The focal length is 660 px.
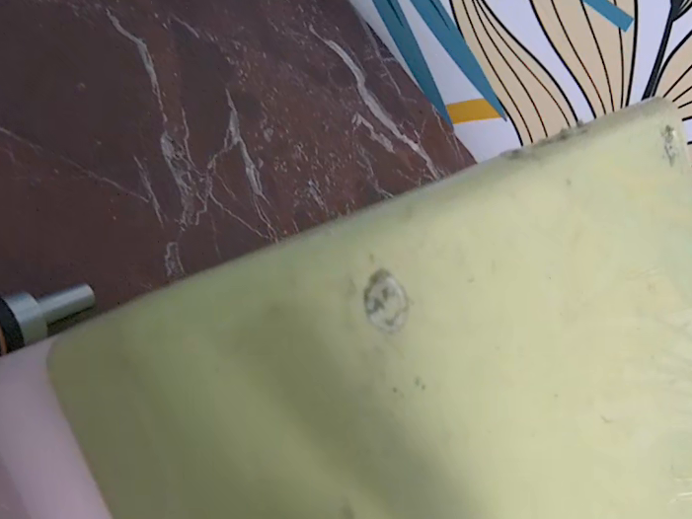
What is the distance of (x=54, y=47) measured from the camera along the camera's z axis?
33.5 centimetres

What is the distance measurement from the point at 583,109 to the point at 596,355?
0.381 metres

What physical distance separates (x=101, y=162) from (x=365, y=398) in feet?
0.882

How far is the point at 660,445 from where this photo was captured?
162 mm

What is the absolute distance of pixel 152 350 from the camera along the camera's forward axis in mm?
100

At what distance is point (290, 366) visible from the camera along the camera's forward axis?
0.320 feet

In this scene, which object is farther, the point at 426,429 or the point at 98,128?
the point at 98,128

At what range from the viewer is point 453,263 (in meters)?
0.118

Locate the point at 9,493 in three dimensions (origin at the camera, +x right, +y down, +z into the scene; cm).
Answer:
(-8.1, 5.4, 16.2)

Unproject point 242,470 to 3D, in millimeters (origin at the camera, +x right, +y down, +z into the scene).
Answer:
(-15, 30, 98)

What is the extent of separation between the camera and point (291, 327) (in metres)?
0.098

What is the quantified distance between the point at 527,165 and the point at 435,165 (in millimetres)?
365

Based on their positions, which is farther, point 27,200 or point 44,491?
point 27,200

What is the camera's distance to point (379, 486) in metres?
0.099

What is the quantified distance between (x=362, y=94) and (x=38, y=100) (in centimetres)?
21.2

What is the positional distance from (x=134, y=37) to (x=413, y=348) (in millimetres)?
304

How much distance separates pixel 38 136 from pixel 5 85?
0.022 metres

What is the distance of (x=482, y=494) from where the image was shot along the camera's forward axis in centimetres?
11.2

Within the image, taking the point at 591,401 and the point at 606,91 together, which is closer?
the point at 591,401

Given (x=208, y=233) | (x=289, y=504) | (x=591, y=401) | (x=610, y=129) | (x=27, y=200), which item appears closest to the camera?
(x=289, y=504)

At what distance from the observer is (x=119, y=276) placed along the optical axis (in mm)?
326

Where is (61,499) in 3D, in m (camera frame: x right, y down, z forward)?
(-0.064, 0.051, 0.149)

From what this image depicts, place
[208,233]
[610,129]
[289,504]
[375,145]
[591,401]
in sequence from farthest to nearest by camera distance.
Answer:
[375,145], [208,233], [610,129], [591,401], [289,504]
